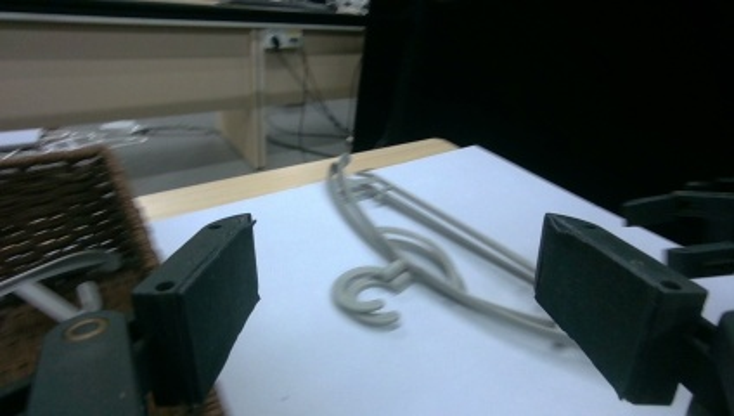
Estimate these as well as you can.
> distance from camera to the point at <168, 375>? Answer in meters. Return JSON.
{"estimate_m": 0.068}
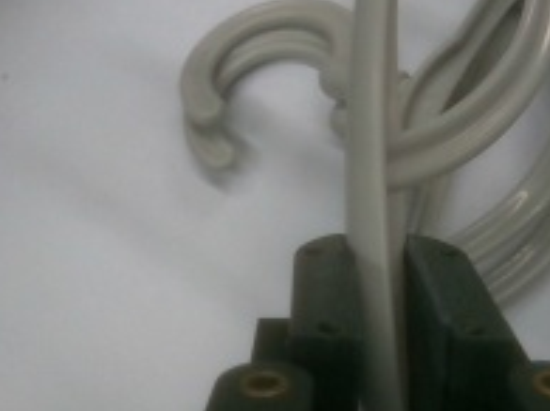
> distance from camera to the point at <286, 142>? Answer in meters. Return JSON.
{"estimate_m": 0.210}
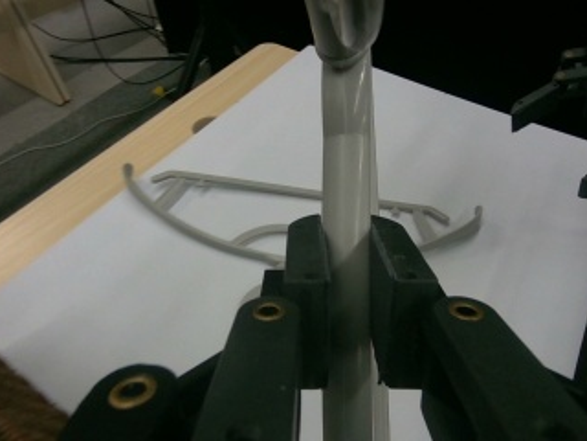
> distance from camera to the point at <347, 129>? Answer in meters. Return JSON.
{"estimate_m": 0.106}
